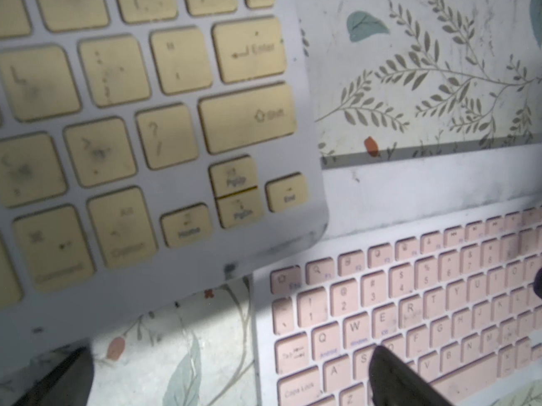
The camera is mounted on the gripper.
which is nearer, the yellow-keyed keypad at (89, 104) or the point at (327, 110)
the yellow-keyed keypad at (89, 104)
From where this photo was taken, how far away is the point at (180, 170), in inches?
2.9 in
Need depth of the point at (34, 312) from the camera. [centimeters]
6.2 cm
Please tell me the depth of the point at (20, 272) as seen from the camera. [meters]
0.059 m
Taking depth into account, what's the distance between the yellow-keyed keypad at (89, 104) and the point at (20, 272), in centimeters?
4.2 cm
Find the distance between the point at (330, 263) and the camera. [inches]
5.1 in
